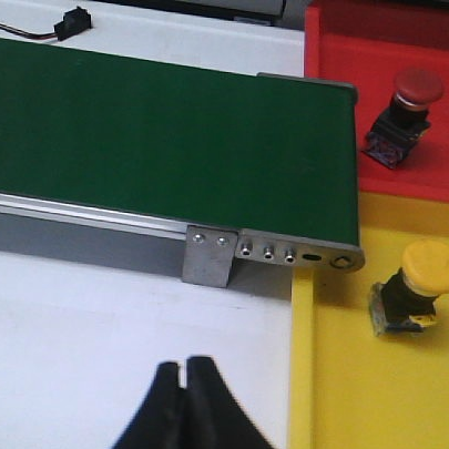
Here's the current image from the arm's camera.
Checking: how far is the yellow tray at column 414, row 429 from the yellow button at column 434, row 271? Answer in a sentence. The yellow tray at column 414, row 429 and the yellow button at column 434, row 271 are 10.3cm apart.
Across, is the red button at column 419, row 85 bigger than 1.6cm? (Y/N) Y
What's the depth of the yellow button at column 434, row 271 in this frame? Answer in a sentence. The yellow button at column 434, row 271 is at a depth of 32.8cm.
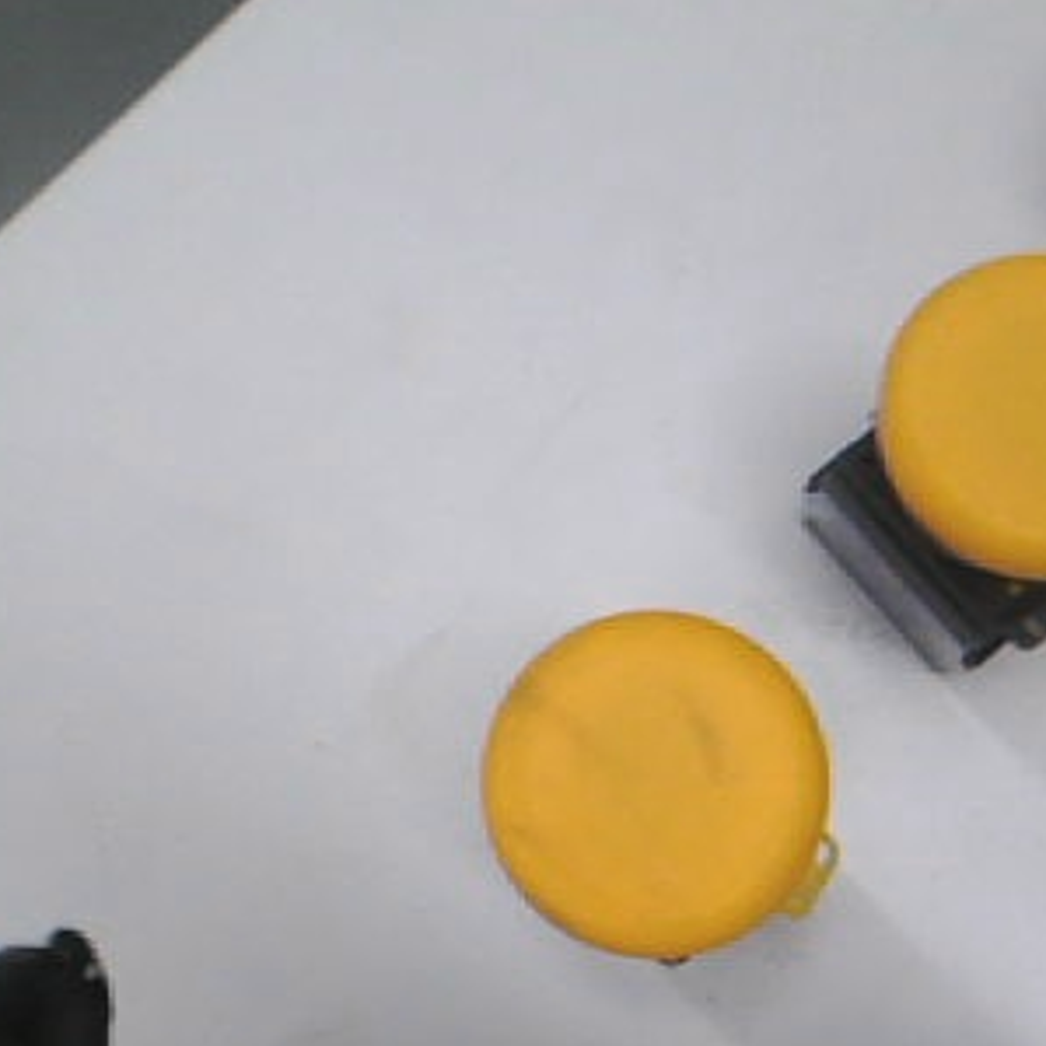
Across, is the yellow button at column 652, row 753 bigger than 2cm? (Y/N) Y
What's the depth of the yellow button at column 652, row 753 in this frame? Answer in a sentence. The yellow button at column 652, row 753 is at a depth of 18.6cm.
